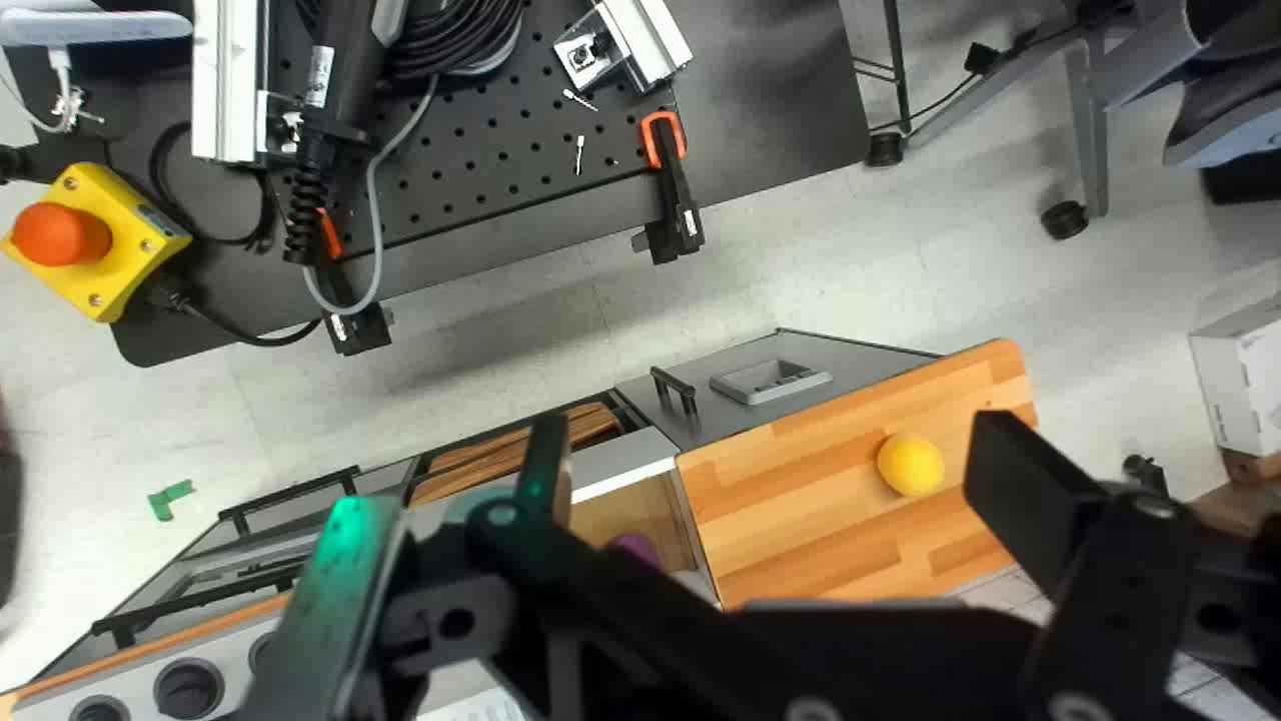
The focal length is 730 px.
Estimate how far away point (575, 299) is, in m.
1.271
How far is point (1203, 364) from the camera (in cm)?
149.5
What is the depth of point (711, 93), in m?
0.636
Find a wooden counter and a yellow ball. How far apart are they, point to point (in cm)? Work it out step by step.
Wooden counter: at (800, 522), depth ~ 74.4 cm
Yellow ball: at (911, 465), depth ~ 71.2 cm
Difference in the image plane ~ 11.9 cm
Depth difference = 74.4 - 71.2 = 3.2 cm
Distance = sqrt(difference in the image plane**2 + depth difference**2) = sqrt(11.9**2 + 3.2**2) = 12.3 cm
